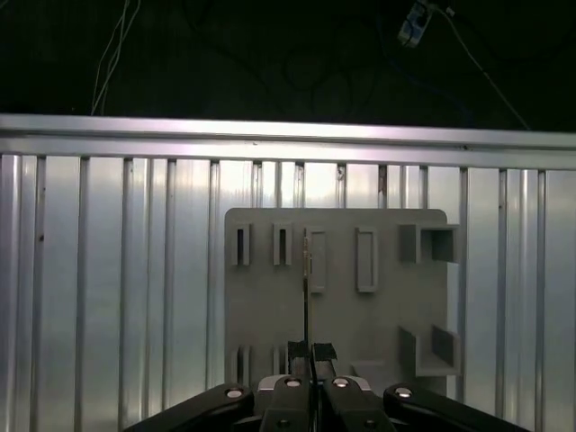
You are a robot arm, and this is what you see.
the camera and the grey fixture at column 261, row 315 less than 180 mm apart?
Nope
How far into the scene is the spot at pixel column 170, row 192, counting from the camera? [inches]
13.2 in
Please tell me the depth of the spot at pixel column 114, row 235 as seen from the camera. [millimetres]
327 mm
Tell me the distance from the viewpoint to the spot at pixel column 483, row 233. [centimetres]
34.4 cm
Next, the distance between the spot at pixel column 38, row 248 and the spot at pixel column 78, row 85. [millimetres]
1043 mm
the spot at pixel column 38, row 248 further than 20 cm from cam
Yep
